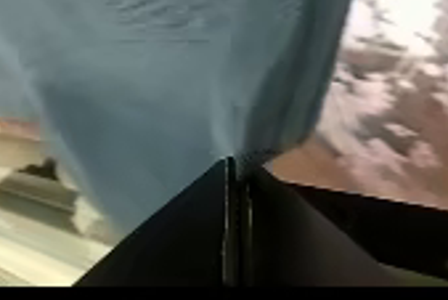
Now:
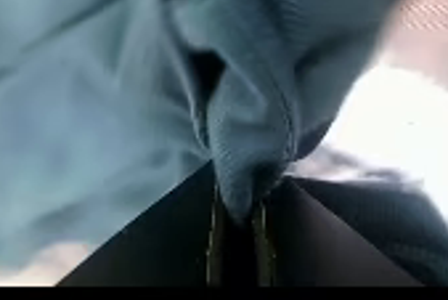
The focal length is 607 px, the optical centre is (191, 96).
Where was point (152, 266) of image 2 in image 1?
on the gripper
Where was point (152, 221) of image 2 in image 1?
on the gripper
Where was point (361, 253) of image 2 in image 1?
on the gripper
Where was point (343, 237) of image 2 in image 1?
on the gripper
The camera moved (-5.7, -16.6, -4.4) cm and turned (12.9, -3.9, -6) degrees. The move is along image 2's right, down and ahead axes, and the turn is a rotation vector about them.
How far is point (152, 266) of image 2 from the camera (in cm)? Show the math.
Match in image 1: it moves with the camera, so can't triangulate
Estimated depth ≈ 10.8 cm
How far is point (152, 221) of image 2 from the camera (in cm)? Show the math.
Match in image 1: it moves with the camera, so can't triangulate
Estimated depth ≈ 12.8 cm
